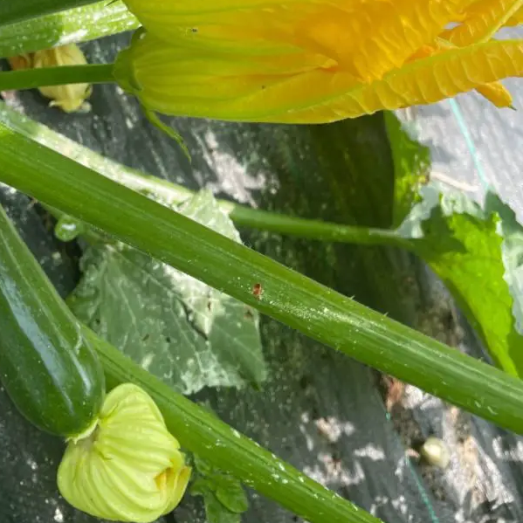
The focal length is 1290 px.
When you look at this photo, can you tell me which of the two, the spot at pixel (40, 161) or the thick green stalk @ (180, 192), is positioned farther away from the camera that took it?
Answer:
thick green stalk @ (180, 192)
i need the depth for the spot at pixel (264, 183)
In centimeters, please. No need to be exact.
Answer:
78
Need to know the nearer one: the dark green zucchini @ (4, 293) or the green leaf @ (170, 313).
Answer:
dark green zucchini
